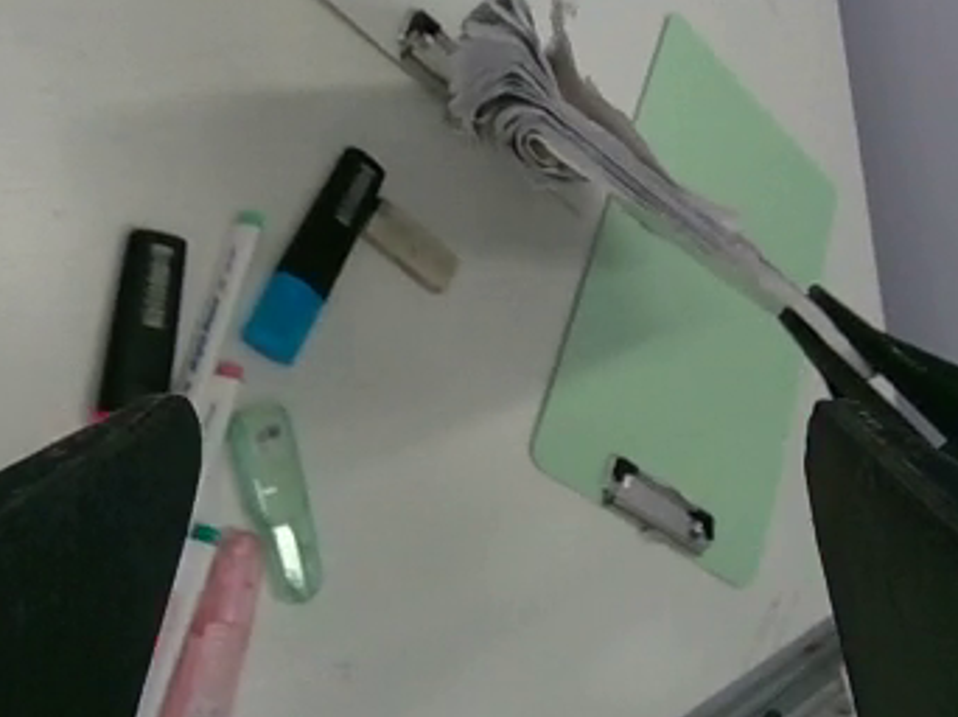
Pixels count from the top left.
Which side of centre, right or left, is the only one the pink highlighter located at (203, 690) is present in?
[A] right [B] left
[B]
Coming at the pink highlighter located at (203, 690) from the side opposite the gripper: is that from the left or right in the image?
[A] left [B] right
[A]
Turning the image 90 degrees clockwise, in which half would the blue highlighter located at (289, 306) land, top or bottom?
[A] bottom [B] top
[B]
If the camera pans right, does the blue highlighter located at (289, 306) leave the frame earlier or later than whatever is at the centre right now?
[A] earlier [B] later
[A]
